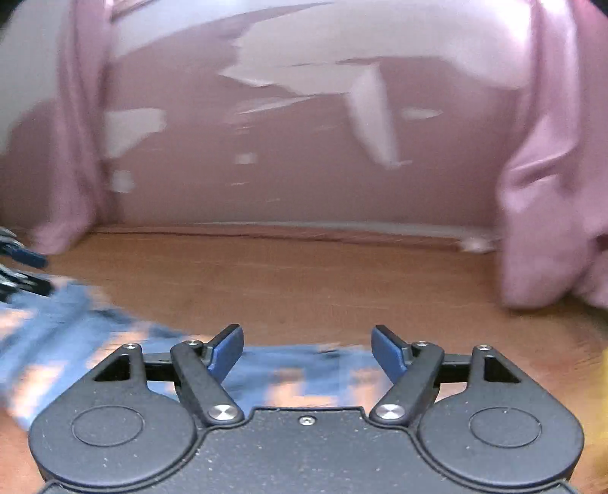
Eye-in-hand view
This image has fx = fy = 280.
Question: So how far away from us is the pink curtain at pixel (543, 189) in this picture? Answer in a sentence.
Answer: It's roughly 243 mm from the lens.

Question: i need the depth for the surface at (161, 167)
Answer in a sentence.
Answer: It's roughly 542 mm from the lens.

Question: What's the distance to the surface at (91, 173) from the camera position? Tell me briefly.
Answer: Around 525 mm.

Question: Distance of the surface at (229, 84) from the lens? Answer in a sentence.
Answer: It's 459 mm away.

Question: Could you check which is nearer to the camera, the surface at (258, 270) or the surface at (222, 142)? Answer in a sentence.
Answer: The surface at (258, 270) is nearer the lens.

Question: Need depth of the surface at (372, 222) from the camera. Tell me briefly.
Answer: Looks like 512 mm.

Question: Distance from the pink curtain at pixel (543, 189) to the surface at (229, 84)? Answer in a sentence.
Answer: I get 544 mm.

Question: Please report the distance between the lens and the surface at (317, 190). Answer in a sentence.
Answer: I'd estimate 509 mm.

